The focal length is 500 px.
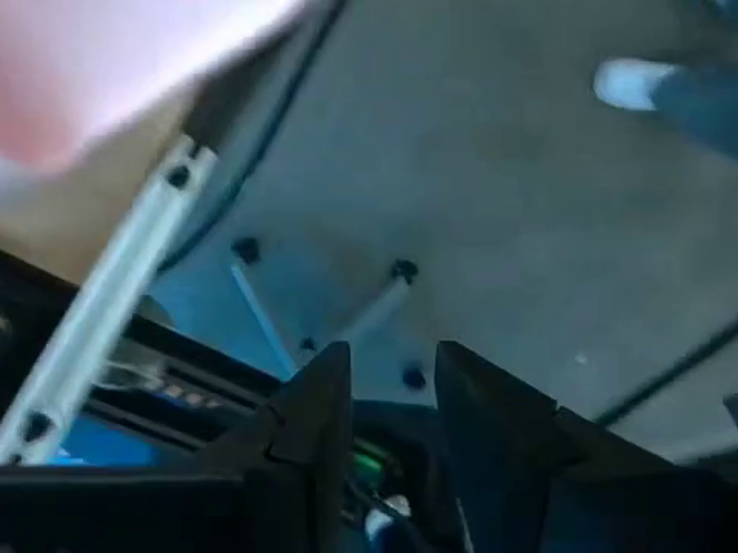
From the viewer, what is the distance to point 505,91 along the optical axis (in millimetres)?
1042

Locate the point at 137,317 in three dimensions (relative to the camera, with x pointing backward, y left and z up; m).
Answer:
(-0.261, 0.123, -0.022)

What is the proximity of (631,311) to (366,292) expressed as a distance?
763mm

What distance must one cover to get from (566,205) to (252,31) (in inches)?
44.83

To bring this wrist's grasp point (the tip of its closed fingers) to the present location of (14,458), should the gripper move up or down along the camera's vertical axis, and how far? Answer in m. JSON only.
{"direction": "down", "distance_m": 0.055}

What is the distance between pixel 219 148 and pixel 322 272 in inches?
39.65

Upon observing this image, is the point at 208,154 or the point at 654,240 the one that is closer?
the point at 208,154

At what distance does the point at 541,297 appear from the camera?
136.2cm

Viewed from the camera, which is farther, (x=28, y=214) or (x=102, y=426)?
(x=102, y=426)

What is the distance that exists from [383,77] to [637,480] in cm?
104.4

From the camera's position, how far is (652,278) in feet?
4.457

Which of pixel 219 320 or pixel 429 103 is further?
pixel 219 320

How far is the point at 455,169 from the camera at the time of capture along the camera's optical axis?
3.683 ft

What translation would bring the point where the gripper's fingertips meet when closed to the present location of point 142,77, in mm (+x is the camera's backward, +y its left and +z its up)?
(-90, 100, 101)

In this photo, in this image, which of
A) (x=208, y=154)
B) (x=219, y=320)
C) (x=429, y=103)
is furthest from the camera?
(x=219, y=320)

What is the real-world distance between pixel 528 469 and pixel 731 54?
130.8cm

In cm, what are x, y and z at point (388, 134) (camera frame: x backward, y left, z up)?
(-106.3, -4.0, 30.3)

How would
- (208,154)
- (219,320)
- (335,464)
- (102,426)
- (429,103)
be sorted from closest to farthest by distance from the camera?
(335,464) → (208,154) → (102,426) → (429,103) → (219,320)

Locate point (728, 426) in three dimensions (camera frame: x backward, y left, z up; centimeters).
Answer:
(-176.8, -127.1, -53.1)

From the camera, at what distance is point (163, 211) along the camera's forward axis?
223 millimetres

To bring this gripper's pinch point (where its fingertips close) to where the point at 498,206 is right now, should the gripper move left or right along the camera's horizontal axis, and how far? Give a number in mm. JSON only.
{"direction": "right", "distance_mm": 299}

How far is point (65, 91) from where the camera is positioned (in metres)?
0.197

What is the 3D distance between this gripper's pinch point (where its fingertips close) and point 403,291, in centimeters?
117.4

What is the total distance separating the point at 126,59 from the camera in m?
0.195

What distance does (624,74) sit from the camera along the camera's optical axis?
99.2 centimetres

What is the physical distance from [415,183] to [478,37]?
1.047 ft

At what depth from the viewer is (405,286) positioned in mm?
1276
